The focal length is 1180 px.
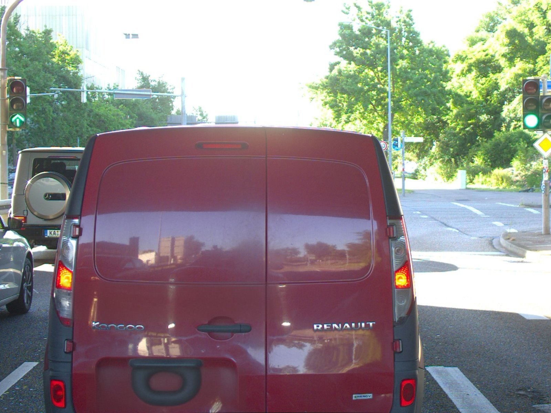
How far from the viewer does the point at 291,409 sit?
5108mm

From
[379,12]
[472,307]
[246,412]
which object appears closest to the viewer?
[246,412]

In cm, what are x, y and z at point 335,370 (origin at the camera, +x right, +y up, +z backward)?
(26, -71, -512)

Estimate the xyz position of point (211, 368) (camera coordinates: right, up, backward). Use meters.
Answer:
(-0.28, -0.69, -5.10)

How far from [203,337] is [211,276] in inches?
10.4

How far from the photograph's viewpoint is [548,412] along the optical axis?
7791 millimetres

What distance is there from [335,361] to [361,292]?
322mm

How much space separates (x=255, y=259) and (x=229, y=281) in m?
0.14

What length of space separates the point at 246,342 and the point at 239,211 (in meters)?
0.56

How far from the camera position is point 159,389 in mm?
5113

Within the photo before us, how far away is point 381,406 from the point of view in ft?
17.0

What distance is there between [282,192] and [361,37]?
68429 mm

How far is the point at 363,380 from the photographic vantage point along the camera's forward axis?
5.14 meters

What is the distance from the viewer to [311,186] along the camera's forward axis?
16.9ft

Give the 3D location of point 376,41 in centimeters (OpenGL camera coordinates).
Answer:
(627, 1016, -7303)

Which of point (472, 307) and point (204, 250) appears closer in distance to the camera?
point (204, 250)

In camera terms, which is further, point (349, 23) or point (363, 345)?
point (349, 23)

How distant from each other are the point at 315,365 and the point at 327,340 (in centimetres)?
13

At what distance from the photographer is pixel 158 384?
5092mm

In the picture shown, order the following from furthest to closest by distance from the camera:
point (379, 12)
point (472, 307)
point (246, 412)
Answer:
1. point (379, 12)
2. point (472, 307)
3. point (246, 412)

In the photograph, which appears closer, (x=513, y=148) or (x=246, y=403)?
(x=246, y=403)

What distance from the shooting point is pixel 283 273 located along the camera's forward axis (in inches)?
200

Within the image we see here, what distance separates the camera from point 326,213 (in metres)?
5.14
